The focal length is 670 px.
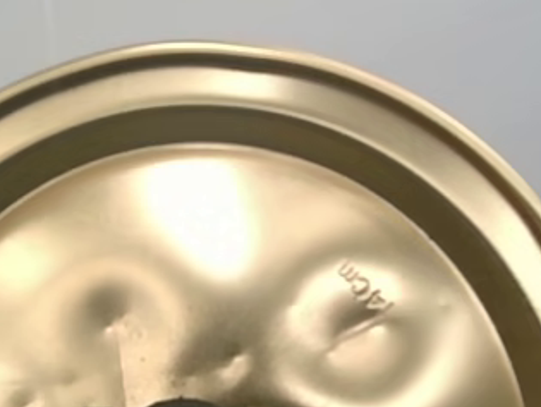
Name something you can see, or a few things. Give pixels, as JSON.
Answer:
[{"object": "lid", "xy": [205, 210]}]

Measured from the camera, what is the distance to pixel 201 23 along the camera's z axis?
0.31m

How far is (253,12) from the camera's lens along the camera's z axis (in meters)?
0.31

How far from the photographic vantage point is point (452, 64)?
29.8 centimetres

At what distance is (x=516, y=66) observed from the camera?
0.30 m
